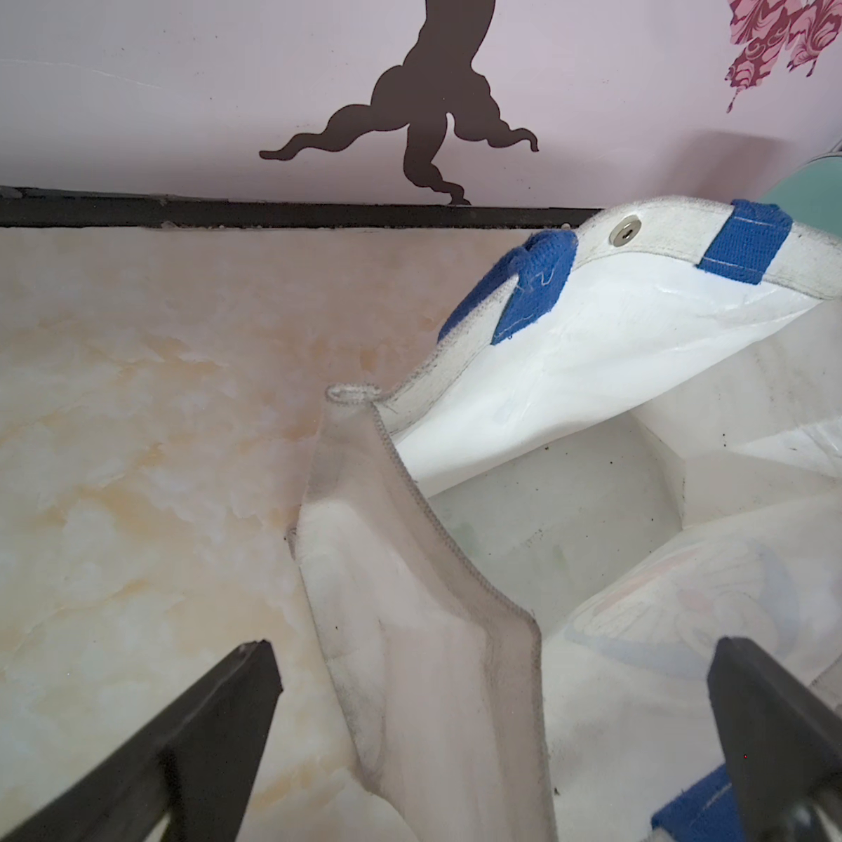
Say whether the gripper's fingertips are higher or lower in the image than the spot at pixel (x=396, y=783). The gripper's fingertips are higher in the image.
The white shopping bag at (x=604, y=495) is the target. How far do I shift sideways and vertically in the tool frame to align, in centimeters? Shift 10.2 cm to the right and 16.7 cm down.
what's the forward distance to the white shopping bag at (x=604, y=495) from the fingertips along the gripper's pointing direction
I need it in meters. Roughly 0.274 m.
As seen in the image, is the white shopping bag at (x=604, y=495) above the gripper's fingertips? Yes.
